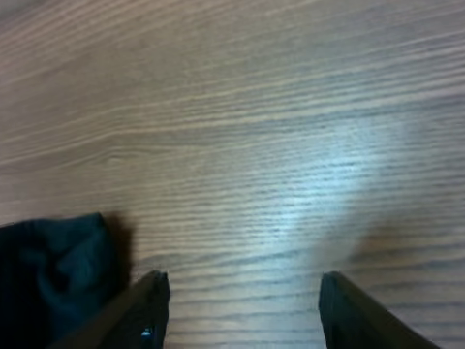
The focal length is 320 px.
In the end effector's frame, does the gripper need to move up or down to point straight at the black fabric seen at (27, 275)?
down
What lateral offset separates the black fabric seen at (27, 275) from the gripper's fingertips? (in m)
left: 0.167
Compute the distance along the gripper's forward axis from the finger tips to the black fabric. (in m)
0.113
